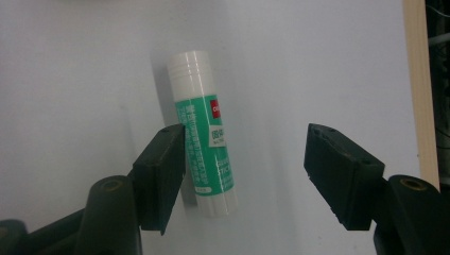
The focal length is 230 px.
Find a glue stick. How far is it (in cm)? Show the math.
Location: (205, 143)
Edges: (187, 52), (217, 214)
Size in pixels = √((217 - 187)² + (214 - 52)²) = 165 px
Physical size ≈ 9.3 cm
Depth = focal length × physical size / size in pixels = 230 × 9.3 / 165 = 13.0 cm
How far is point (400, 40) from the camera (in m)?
0.23
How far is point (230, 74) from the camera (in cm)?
15.9
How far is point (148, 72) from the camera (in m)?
0.14
